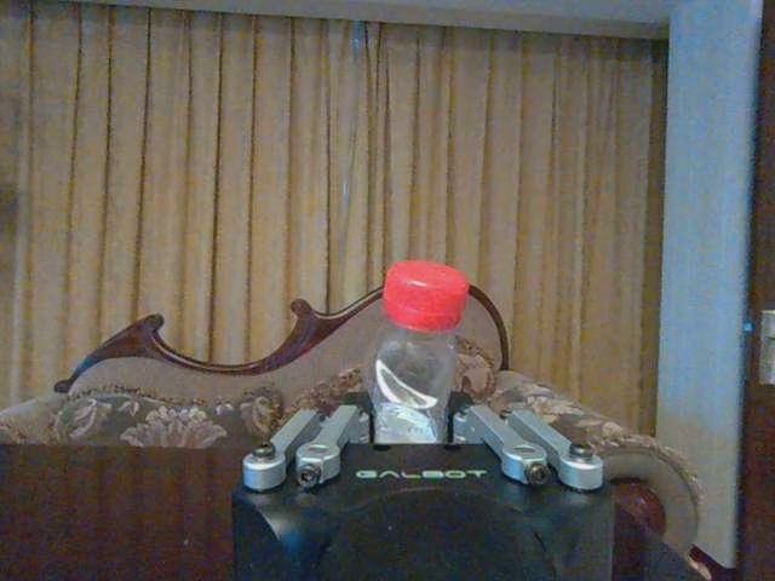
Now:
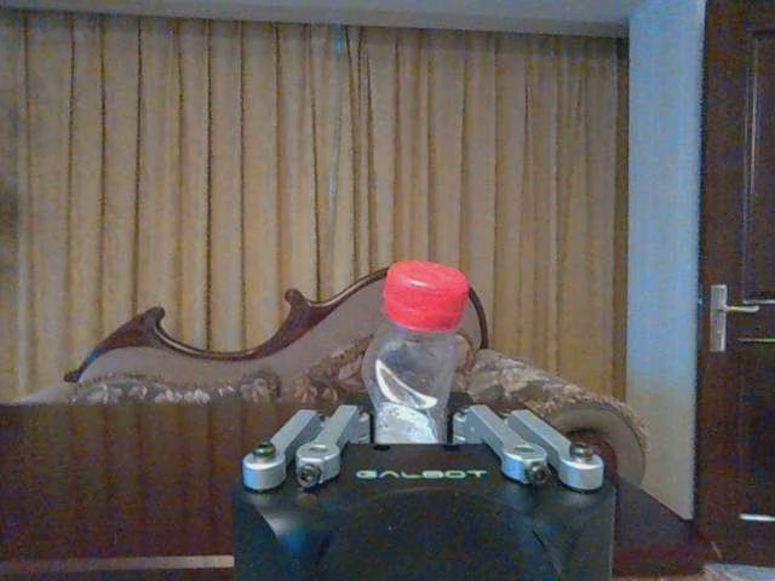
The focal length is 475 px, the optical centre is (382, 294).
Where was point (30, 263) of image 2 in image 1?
[28, 262]
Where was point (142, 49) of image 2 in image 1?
[151, 41]
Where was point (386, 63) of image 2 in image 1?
[407, 62]
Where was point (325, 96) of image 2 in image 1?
[341, 95]
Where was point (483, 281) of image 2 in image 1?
[504, 297]
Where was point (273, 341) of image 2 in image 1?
[277, 355]
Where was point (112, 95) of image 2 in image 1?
[118, 89]
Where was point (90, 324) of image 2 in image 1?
[88, 330]
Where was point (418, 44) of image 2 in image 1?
[440, 42]
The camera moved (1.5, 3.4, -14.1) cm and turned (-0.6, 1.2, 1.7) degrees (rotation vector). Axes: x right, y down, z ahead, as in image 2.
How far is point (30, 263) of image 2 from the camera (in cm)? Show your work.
Match in image 1: (28, 262)
Lens distortion: small
Corrected for the turn = (28, 262) rotated by (0.6, -1.2, -1.7) degrees = (11, 267)
Shift in x = 11 - 30 = -19 px
Pixels from centre = 11 - 382 = -371 px
Depth = (focal length × move right - pixels from centre × move ahead) / shift = (475 × 1.5 - (-371) × (-14.1)) / (-19) = (712.5 - 5231.1) / (-19) = -4518.6 / (-19) = 237.8 cm
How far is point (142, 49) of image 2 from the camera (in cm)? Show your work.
Match in image 1: (151, 41)
Lens distortion: small
Corrected for the turn = (151, 41) rotated by (0.6, -1.2, -1.7) degrees = (130, 39)
Shift in x = 130 - 142 = -12 px
Pixels from centre = 130 - 382 = -252 px
Depth = (focal length × move right - pixels from centre × move ahead) / shift = (475 × 1.5 - (-252) × (-14.1)) / (-12) = (712.5 - 3553.2) / (-12) = -2840.7 / (-12) = 236.7 cm
